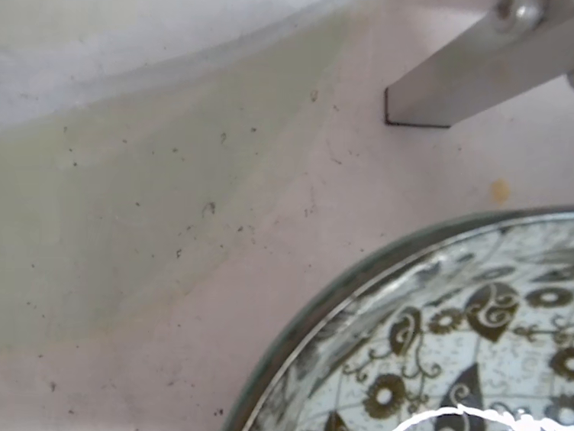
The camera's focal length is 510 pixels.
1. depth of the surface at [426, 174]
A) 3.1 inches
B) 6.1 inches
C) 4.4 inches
B
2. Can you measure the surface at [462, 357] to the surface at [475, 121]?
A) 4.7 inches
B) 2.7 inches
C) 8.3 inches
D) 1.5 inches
B
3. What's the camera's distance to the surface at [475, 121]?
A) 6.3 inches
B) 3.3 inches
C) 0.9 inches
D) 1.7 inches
A
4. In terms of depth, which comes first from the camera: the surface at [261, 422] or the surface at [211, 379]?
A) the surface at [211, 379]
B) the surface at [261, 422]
B
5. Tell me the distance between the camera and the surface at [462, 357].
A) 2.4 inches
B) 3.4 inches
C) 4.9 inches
C
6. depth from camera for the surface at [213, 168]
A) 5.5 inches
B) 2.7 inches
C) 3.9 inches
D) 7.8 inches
A
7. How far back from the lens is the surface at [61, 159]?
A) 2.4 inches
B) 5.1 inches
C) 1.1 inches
B
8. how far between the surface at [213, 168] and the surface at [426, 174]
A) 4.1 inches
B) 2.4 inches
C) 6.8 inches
B
